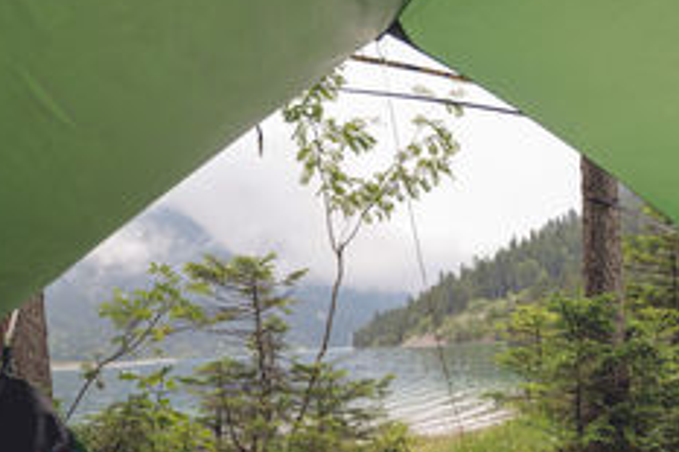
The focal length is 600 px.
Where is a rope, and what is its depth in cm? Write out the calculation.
Location: (429, 100)
Edge pixels: (339, 88), (523, 115)
Apparent size = sqrt((523 - 339)^2 + (115 - 88)^2) = 186 px
Actual size: about 87.4 cm
Distance = focal length * actual size / apparent size = 600 * 87.4 / 186 = 281.9 cm
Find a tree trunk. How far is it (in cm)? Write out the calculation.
Location: (601, 275)
Edge pixels: (593, 161), (604, 409)
Apparent size = sqrt((604 - 593)^2 + (409 - 161)^2) = 248 px
Actual size: about 174.0 cm
Distance = focal length * actual size / apparent size = 600 * 174.0 / 248 = 421.0 cm
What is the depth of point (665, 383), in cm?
410.0
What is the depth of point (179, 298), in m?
3.211
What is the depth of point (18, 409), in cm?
227.8
